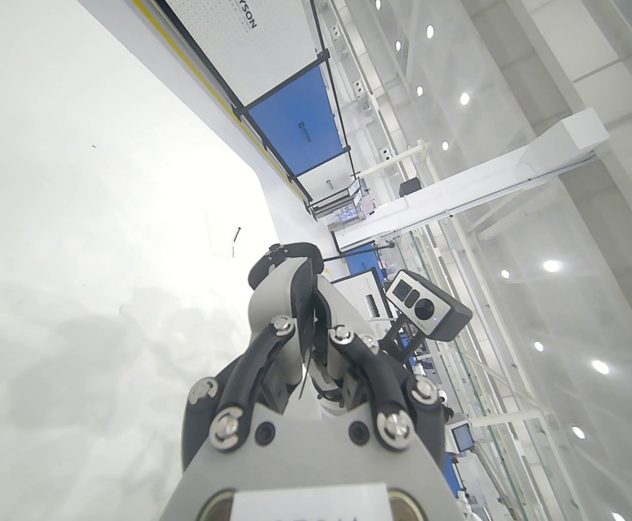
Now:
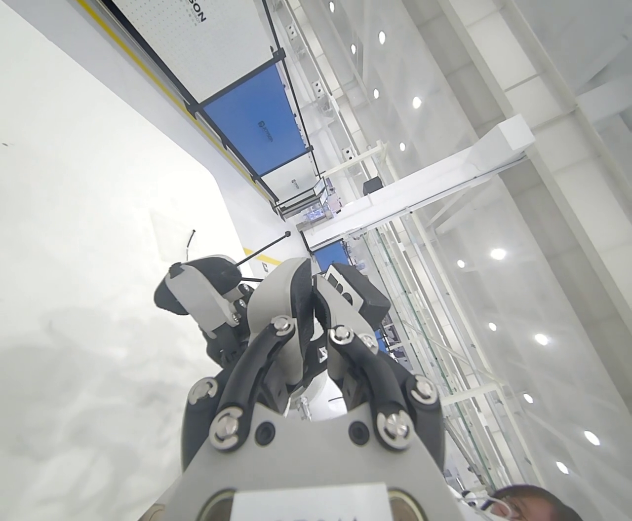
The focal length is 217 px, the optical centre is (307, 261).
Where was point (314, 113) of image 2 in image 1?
[352, 113]
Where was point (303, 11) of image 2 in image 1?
[348, 10]
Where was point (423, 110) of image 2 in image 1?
[471, 106]
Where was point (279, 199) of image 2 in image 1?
[313, 199]
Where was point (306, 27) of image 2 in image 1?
[351, 26]
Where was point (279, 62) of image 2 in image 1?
[323, 63]
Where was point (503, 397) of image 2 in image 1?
[546, 427]
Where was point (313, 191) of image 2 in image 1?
[347, 192]
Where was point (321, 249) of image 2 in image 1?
[351, 250]
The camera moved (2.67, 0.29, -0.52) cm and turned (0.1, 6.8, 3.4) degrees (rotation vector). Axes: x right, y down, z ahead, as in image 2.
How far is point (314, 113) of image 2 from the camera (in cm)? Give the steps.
Same point in image 1: (352, 113)
Lens distortion: small
Without the rotation = (352, 113) rotated by (-0.1, -6.8, -3.4) degrees = (317, 114)
Disparity in x = 317 - 314 = 3 px, too small to triangulate
Estimated depth ~ 423.5 cm
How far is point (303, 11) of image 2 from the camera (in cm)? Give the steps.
Same point in image 1: (348, 10)
Lens distortion: small
Without the rotation = (348, 10) rotated by (-0.1, -6.8, -3.4) degrees = (307, 12)
Disparity in x = 307 - 303 = 4 px, too small to triangulate
Estimated depth ~ 422.3 cm
